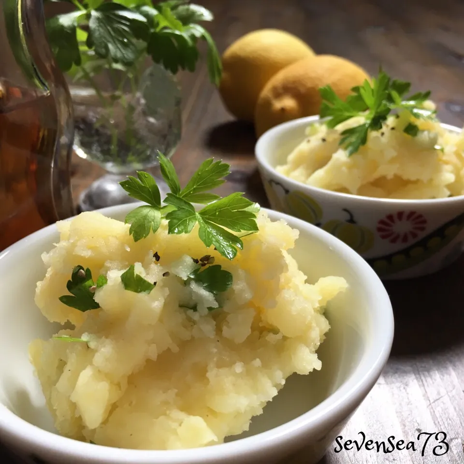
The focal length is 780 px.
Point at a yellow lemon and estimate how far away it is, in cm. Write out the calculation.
Pixel: (304, 89)
Edge pixels: (254, 114), (354, 63)
Span in pixels = sqrt((354 - 254)^2 + (114 - 63)^2) = 112 px
True span: about 6.1 cm
Depth = focal length * true span / span in pixels = 780 * 6.1 / 112 = 42.5 cm
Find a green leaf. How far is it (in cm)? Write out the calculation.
Pixel: (371, 108)
Edge pixels: (321, 117), (429, 94)
Span in pixels = sqrt((429 - 321)^2 + (117 - 94)^2) = 110 px
True span: about 5.0 cm
Depth = focal length * true span / span in pixels = 780 * 5.0 / 110 = 35.5 cm
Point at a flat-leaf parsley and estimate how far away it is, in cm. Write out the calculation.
Pixel: (186, 212)
Edge pixels: (122, 186), (255, 221)
Span in pixels = sqrt((255 - 122)^2 + (221 - 186)^2) = 138 px
True span: about 4.8 cm
Depth = focal length * true span / span in pixels = 780 * 4.8 / 138 = 27.1 cm
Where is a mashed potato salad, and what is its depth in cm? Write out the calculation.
Pixel: (174, 318)
Edge pixels: (44, 391), (297, 234)
Span in pixels = sqrt((297 - 44)^2 + (391 - 234)^2) = 298 px
True span: about 9.9 cm
Depth = focal length * true span / span in pixels = 780 * 9.9 / 298 = 25.9 cm
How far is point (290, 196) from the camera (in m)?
0.35
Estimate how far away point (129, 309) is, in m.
0.26
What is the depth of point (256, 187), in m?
0.41
